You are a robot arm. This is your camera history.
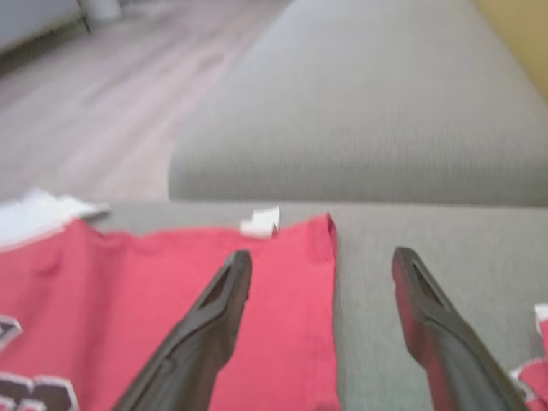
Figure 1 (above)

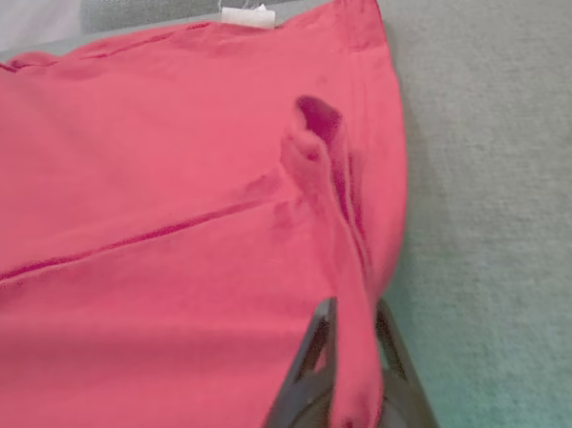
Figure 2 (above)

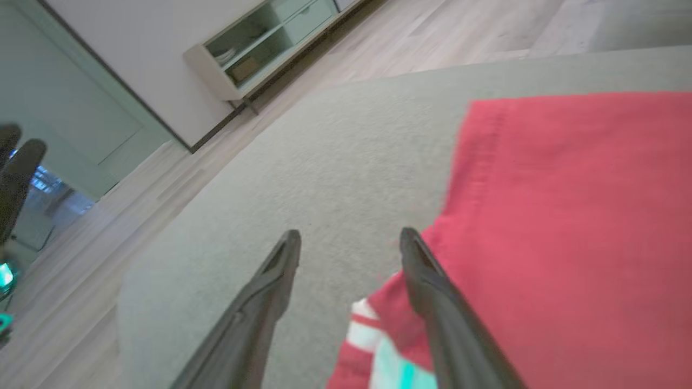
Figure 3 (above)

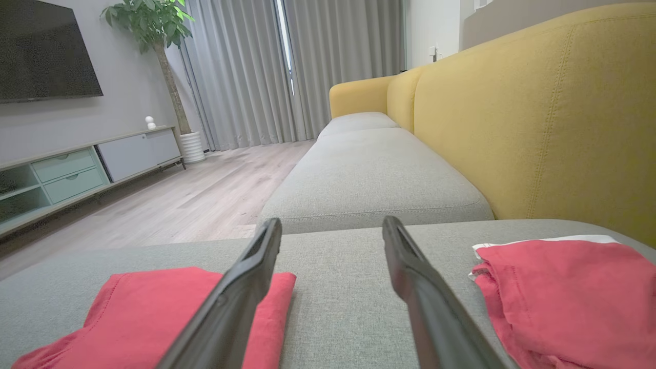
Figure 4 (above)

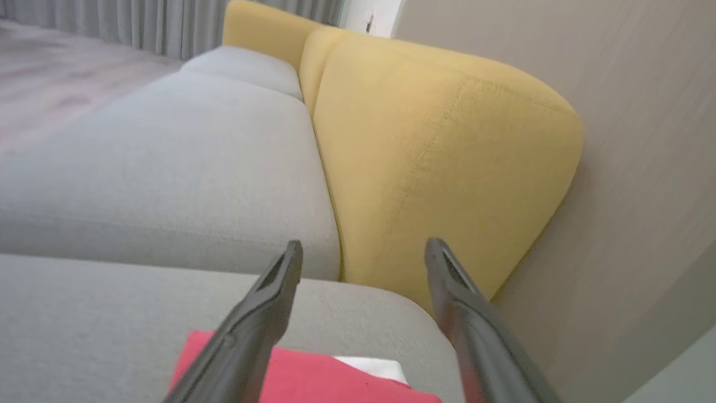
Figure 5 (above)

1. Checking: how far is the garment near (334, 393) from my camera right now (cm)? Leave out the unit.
19.8
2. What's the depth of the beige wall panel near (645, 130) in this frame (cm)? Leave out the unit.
44.2
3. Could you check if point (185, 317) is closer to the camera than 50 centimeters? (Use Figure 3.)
Yes.
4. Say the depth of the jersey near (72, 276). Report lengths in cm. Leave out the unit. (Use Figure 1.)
26.2
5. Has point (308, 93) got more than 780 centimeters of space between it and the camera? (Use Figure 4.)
No.
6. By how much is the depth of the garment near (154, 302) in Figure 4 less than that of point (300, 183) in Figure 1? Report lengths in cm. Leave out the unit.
20.8
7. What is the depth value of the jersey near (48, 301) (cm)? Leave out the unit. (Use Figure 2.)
14.4
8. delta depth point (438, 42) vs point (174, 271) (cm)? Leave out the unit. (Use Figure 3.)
97.0
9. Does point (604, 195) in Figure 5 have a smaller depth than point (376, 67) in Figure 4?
Yes.
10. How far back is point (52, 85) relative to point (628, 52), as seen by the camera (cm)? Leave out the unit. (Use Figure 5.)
112.1
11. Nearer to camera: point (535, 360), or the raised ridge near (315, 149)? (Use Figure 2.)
point (535, 360)
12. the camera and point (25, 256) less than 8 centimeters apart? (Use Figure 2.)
No.
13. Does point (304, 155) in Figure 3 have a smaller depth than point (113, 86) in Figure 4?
Yes.
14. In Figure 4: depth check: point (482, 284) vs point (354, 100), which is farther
point (354, 100)
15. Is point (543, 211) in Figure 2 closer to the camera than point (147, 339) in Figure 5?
Yes.
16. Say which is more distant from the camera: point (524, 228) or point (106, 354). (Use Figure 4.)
point (524, 228)
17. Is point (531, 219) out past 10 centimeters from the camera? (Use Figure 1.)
Yes.
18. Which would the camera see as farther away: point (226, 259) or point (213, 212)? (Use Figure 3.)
point (213, 212)
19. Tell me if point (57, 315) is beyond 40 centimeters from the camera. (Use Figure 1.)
No.
